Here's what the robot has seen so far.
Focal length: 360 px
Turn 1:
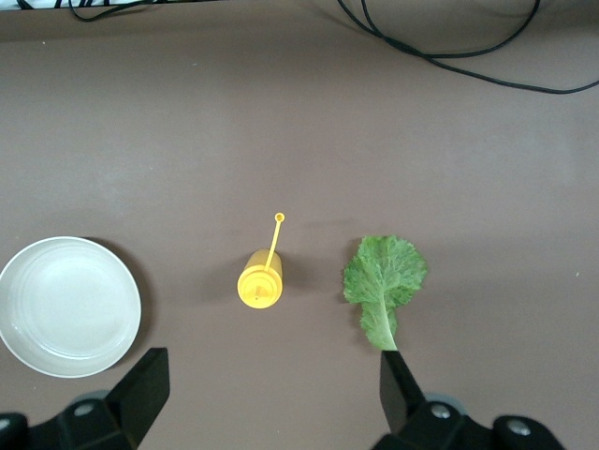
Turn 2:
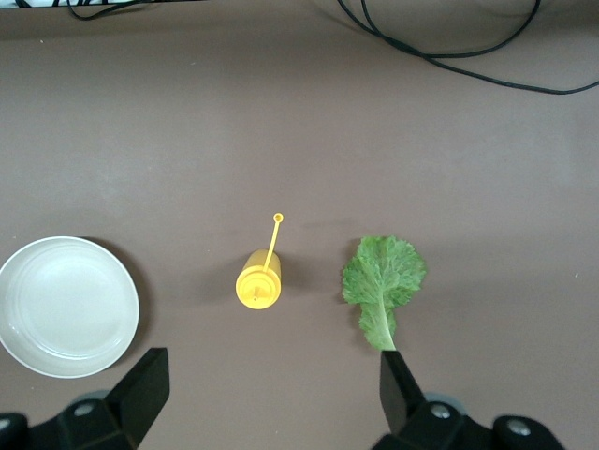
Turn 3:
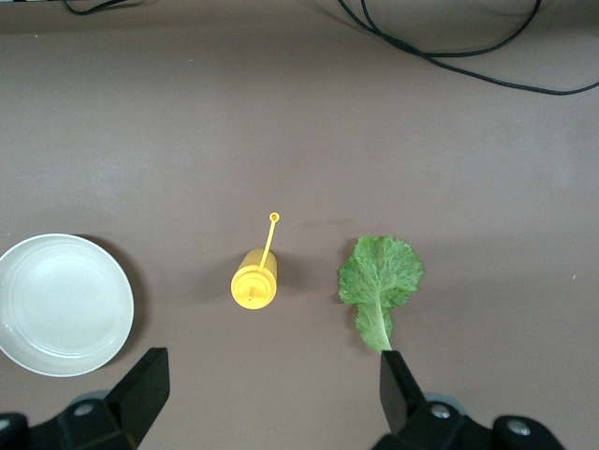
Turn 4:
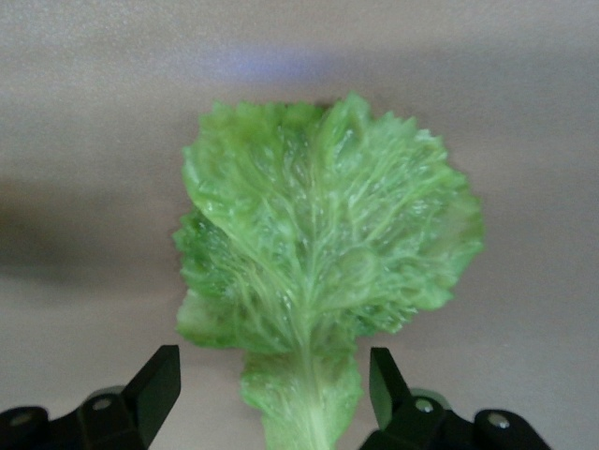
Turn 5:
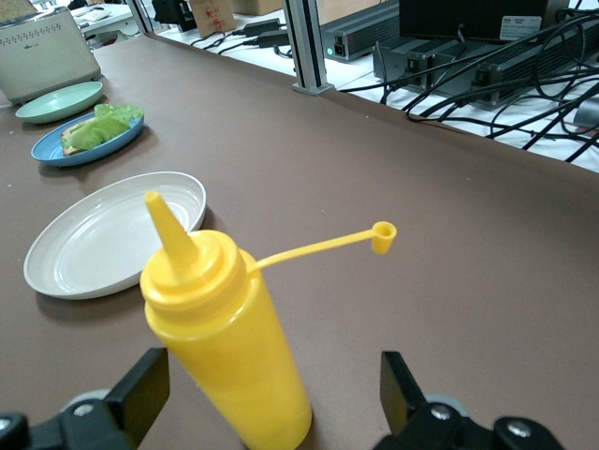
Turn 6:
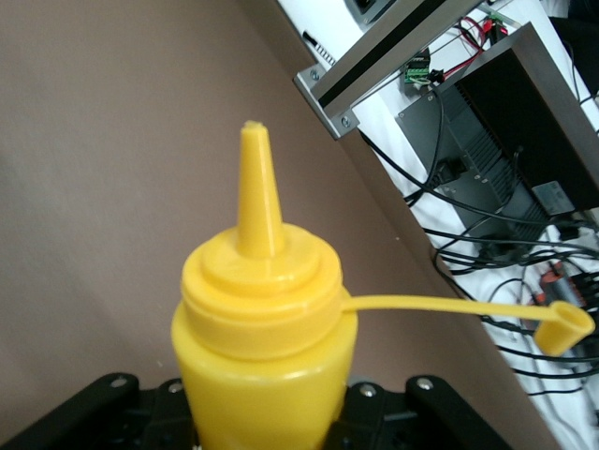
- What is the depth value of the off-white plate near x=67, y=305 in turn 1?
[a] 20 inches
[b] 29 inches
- [a] 20 inches
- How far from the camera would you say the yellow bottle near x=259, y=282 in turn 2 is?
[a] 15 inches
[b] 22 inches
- [a] 15 inches
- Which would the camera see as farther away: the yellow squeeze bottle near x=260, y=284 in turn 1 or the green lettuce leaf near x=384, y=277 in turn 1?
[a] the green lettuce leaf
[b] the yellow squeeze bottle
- [a] the green lettuce leaf
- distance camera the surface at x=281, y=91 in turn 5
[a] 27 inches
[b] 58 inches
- [a] 27 inches
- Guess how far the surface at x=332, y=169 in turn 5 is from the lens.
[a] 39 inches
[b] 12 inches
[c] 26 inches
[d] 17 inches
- [d] 17 inches
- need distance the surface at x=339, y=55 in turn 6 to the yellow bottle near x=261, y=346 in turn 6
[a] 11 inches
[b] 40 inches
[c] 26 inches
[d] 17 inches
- [d] 17 inches
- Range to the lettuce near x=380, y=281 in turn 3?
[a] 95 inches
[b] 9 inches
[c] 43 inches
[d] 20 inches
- [d] 20 inches
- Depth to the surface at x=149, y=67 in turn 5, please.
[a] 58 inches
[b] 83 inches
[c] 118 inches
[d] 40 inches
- [d] 40 inches
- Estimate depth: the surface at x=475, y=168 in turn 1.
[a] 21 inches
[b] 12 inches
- [a] 21 inches
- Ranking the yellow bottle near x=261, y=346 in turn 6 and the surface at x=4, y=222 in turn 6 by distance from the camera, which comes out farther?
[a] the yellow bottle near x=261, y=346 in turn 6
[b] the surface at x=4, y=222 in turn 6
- [b] the surface at x=4, y=222 in turn 6
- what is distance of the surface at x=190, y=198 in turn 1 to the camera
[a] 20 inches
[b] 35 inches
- [a] 20 inches
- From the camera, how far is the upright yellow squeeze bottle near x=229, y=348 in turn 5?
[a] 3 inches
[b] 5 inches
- [b] 5 inches
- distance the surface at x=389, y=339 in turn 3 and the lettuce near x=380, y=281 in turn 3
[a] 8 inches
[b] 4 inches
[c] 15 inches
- [b] 4 inches
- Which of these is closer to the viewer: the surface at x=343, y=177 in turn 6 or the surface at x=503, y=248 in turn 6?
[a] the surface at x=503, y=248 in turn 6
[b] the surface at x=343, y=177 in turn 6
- [b] the surface at x=343, y=177 in turn 6
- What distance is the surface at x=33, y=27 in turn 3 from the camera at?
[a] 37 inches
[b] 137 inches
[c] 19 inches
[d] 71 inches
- [c] 19 inches
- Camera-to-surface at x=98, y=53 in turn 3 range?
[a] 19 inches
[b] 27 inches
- [a] 19 inches
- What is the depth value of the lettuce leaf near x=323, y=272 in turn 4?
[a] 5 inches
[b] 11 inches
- [a] 5 inches
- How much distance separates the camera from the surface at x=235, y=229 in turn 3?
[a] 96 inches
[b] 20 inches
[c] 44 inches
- [b] 20 inches
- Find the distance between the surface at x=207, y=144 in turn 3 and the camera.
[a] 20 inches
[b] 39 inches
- [a] 20 inches
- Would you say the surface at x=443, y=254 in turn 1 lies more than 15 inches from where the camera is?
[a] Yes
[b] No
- [a] Yes
